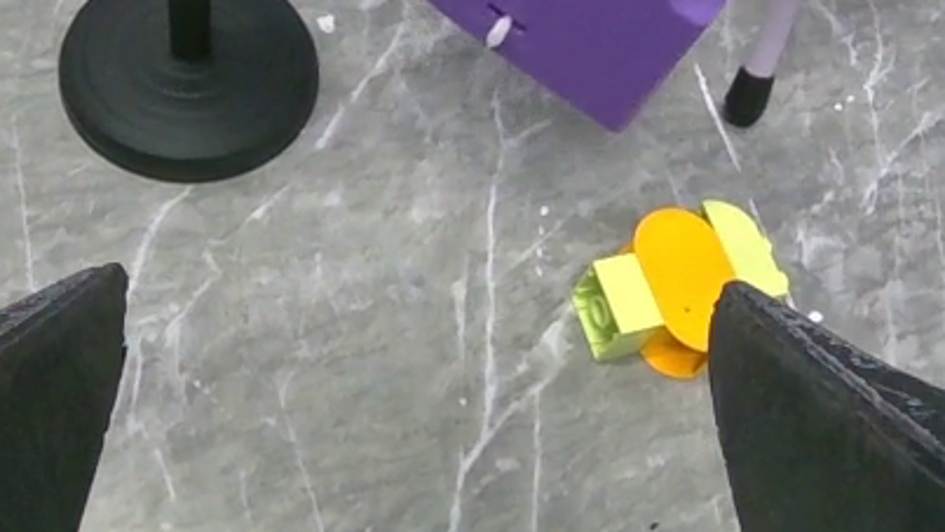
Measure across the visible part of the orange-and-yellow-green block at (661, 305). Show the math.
Actual size ≈ 8.8 cm
Edges: (600, 360), (754, 222)
Apparent size = √((754 - 600)² + (360 - 222)²) = 207 px
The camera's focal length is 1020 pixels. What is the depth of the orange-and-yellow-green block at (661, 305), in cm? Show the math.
Distance = focal length · actual size / apparent size = 1020 · 8.8 / 207 = 43.4 cm
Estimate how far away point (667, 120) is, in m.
0.486
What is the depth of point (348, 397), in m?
0.389
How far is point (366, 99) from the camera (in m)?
0.459
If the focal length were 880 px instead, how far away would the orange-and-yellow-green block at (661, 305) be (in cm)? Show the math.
Distance = focal length · actual size / apparent size = 880 · 8.8 / 207 = 37.4 cm
